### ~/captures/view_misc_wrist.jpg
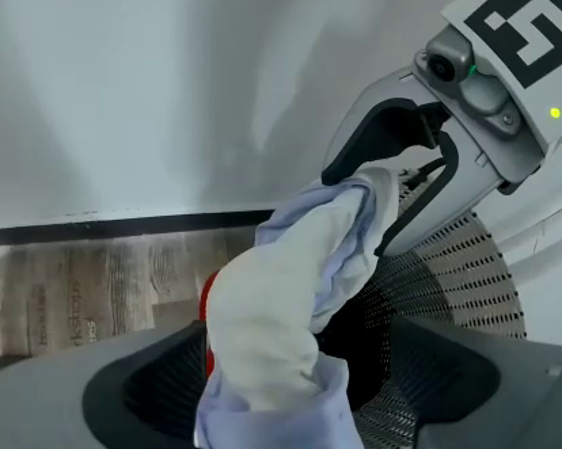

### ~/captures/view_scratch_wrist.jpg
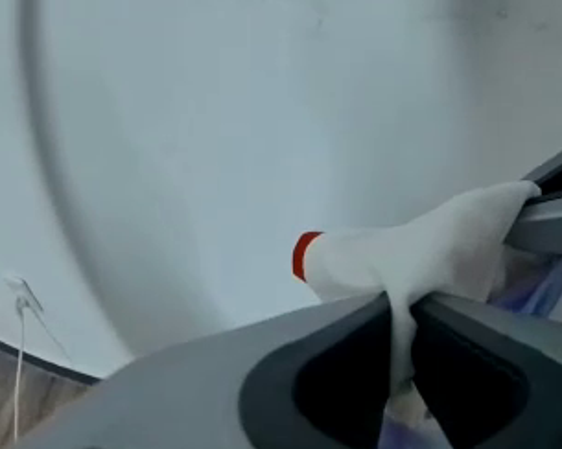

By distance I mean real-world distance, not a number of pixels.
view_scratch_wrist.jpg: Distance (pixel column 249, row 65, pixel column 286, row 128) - 3.1 inches.
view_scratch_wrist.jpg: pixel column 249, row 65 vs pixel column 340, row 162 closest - Pixel column 249, row 65.
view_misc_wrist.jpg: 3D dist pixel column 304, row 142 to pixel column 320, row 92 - 3.8 inches.
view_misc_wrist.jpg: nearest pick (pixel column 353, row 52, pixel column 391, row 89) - Pixel column 391, row 89.
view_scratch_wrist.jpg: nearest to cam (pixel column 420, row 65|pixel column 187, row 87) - Pixel column 420, row 65.
